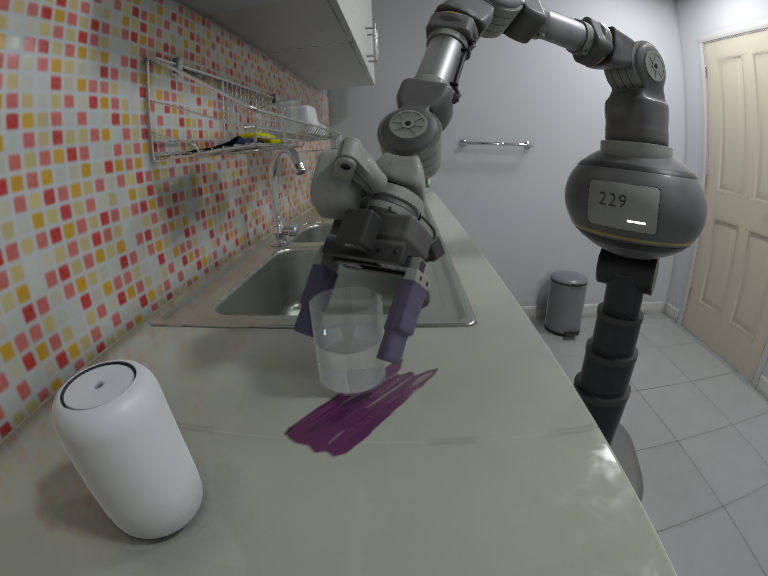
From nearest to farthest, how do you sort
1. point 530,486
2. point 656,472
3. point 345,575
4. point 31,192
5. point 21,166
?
point 345,575, point 530,486, point 21,166, point 31,192, point 656,472

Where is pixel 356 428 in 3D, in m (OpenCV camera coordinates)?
(-0.024, 0.121, 0.305)

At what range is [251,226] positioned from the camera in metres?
0.997

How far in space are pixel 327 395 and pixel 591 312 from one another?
2.515 m

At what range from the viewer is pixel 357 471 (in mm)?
258

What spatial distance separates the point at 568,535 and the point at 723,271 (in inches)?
98.62

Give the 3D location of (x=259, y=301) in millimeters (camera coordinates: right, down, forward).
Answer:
(-277, 30, 798)

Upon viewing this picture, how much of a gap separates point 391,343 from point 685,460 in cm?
157.6

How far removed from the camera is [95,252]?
41.6 centimetres

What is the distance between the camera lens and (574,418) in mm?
292

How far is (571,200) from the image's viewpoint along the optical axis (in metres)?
0.692

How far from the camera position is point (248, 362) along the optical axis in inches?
16.20

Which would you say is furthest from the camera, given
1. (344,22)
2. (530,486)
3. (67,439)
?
(344,22)

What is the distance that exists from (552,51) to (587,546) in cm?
244.8

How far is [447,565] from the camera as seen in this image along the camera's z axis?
0.178 metres

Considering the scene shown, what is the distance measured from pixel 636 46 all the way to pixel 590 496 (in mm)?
766

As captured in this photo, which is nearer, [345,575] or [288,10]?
[345,575]

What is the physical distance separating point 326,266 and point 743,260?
2.428 metres

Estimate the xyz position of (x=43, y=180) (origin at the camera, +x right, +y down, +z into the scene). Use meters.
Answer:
(-0.416, -0.131, 0.307)

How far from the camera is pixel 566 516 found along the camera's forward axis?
0.198m

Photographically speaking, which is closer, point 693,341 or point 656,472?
point 656,472

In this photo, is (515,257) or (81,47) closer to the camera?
(81,47)

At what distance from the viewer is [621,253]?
0.659m
